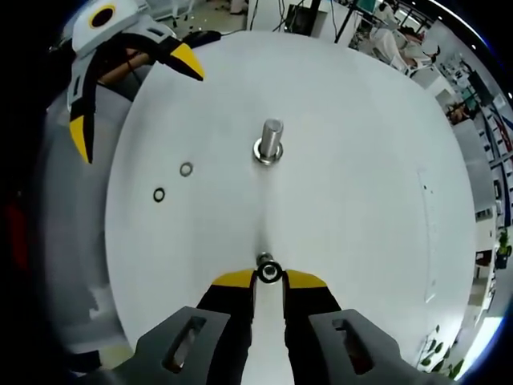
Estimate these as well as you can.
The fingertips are 5.7 centimetres off the table.
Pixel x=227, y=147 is 0.0 centimetres above the table.
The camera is 19.3 centimetres above the table.
